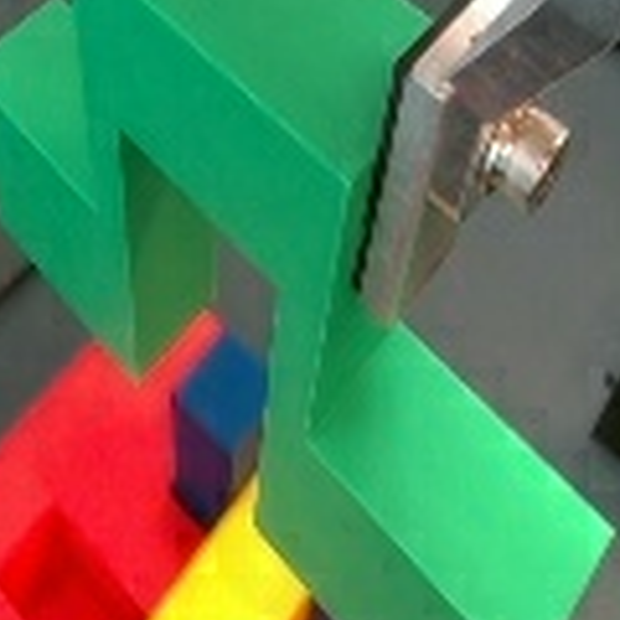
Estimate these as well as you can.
- the surface at (250, 472) or the surface at (2, 343) in front: the surface at (250, 472)
- range to the surface at (421, 374): 18.2 centimetres
- viewer distance to the surface at (229, 12): 13.9 centimetres
- straight-line distance the surface at (2, 343) to the surface at (297, 467): 29.3 centimetres
- the surface at (297, 467) distance from lens: 17.9 centimetres
- the surface at (545, 353) camera distance: 45.9 centimetres
- depth to the surface at (607, 529): 17.1 centimetres
